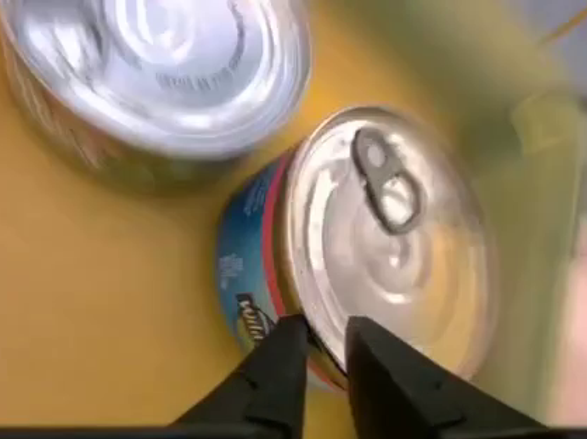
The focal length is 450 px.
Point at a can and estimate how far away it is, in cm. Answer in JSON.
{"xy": [353, 237], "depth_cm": 13.6}
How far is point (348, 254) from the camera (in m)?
0.134
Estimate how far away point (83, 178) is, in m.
0.141
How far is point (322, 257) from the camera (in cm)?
12.8
